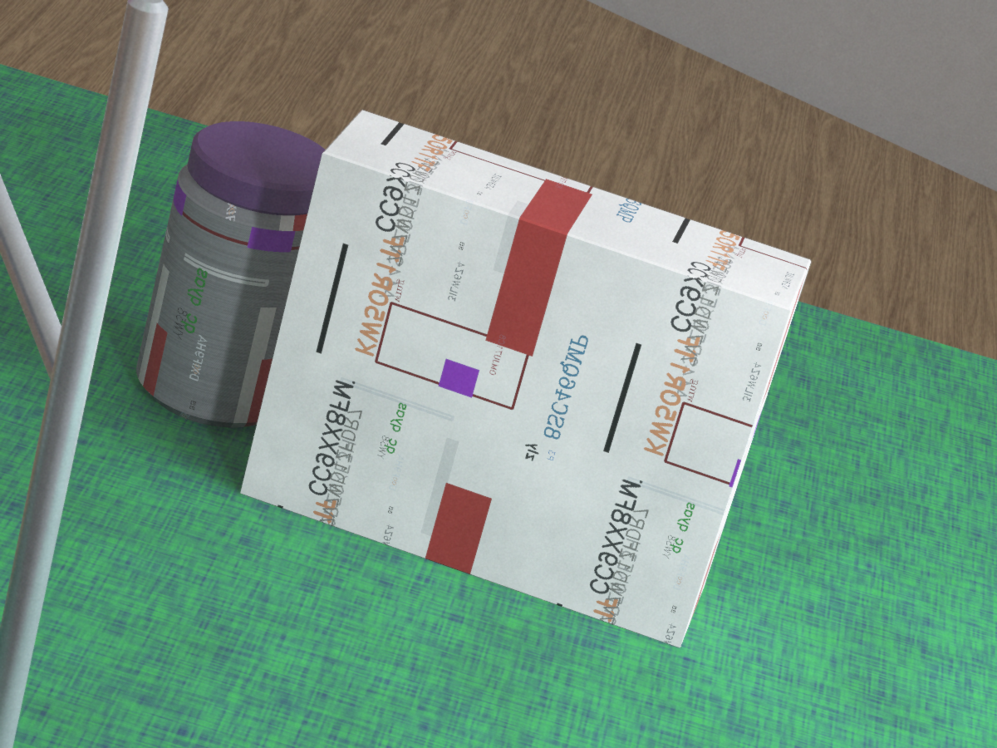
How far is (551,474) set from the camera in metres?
1.242

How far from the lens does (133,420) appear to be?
1316 mm

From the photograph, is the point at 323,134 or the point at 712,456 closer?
the point at 712,456

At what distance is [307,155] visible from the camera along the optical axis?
1.309 meters

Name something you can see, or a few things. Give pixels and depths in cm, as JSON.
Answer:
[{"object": "box", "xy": [519, 375], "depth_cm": 122.7}]

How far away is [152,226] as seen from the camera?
149.4 centimetres

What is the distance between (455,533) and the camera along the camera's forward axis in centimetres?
126.4

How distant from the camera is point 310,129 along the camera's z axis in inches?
155.70

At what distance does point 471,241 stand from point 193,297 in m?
0.153

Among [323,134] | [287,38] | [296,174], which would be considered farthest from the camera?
[287,38]

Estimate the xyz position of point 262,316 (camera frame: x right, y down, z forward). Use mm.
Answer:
(-104, -25, 1300)

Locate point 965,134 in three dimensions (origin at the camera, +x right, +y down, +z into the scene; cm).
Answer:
(69.0, -35.4, 438.8)

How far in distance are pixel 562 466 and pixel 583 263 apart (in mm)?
92

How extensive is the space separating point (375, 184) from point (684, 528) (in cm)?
19.2

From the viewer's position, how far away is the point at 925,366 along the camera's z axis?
62.10 inches

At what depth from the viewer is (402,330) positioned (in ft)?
4.042

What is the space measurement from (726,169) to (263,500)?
9.726 ft

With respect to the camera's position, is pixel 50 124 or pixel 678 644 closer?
pixel 678 644
